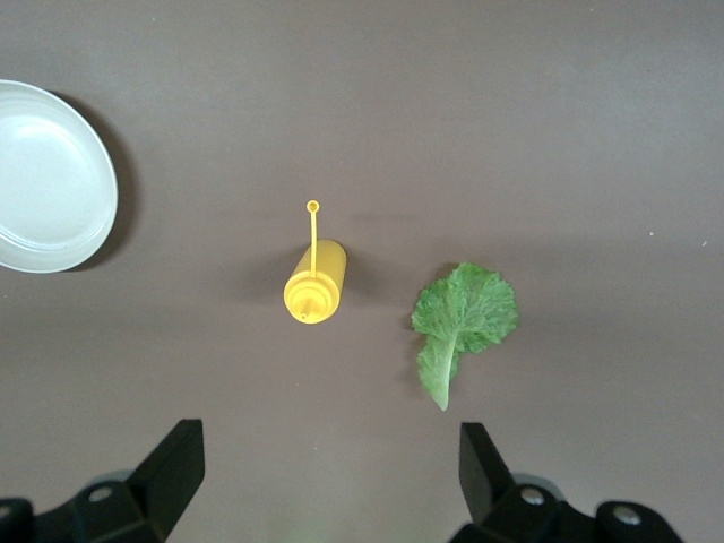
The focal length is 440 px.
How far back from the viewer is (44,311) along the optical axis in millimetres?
524

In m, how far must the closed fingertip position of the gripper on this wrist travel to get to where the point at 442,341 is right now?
0.362

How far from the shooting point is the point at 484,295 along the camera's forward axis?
50.6 centimetres

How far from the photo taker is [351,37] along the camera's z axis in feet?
1.455

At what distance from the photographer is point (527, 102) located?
1.511 feet

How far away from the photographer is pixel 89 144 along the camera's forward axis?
1.512ft

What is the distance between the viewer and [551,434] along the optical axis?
572mm

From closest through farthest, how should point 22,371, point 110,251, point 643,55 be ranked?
point 643,55 → point 110,251 → point 22,371

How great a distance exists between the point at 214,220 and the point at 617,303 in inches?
19.07

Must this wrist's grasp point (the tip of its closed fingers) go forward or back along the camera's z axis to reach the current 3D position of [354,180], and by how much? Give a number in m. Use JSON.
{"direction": "forward", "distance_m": 0.319}

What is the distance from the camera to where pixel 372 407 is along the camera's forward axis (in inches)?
22.09

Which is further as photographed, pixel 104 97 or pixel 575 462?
pixel 575 462

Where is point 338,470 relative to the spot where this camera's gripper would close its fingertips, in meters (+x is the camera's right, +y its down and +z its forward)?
(-0.024, 0.205, 0.423)

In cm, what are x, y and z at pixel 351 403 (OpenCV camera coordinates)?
(-1.7, 16.6, 55.9)

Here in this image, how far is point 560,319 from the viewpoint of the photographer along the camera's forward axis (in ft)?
1.735

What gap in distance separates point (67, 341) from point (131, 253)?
146 millimetres

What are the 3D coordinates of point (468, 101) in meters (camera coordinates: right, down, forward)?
(0.110, -0.182, 0.460)

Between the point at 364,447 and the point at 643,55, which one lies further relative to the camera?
the point at 364,447

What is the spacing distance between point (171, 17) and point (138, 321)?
33.9cm

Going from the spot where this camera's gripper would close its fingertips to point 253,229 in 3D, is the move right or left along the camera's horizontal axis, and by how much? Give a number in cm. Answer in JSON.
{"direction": "left", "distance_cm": 11.5}

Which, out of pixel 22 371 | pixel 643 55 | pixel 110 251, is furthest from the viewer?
pixel 22 371

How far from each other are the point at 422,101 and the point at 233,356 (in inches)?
14.60

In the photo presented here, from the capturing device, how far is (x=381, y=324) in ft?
1.739

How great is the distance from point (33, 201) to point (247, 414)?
1.147 feet

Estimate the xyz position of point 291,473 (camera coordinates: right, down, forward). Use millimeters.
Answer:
(-99, 270, 588)

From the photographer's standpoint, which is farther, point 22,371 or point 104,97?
point 22,371

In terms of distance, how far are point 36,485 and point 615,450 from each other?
2.573 feet
